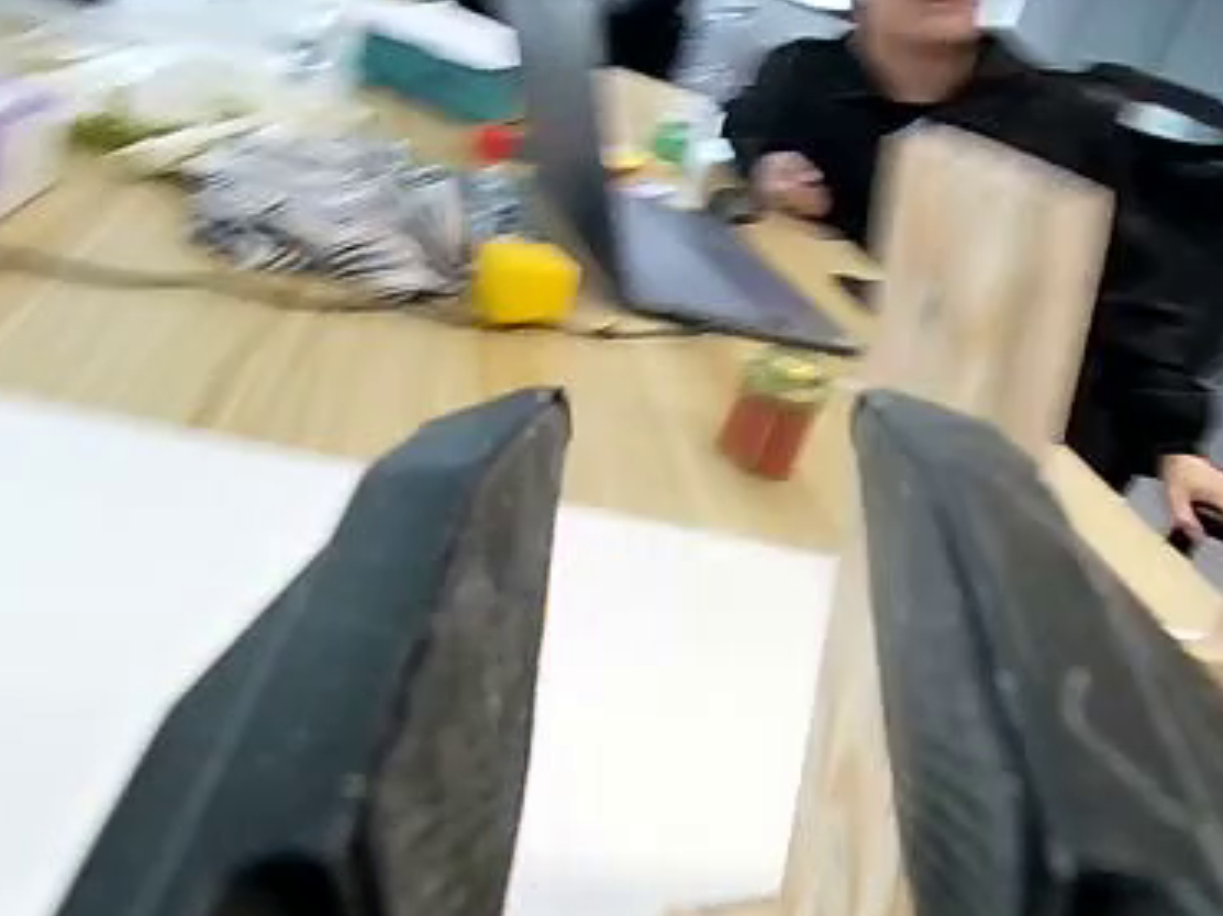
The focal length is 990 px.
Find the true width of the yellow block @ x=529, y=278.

3 inches

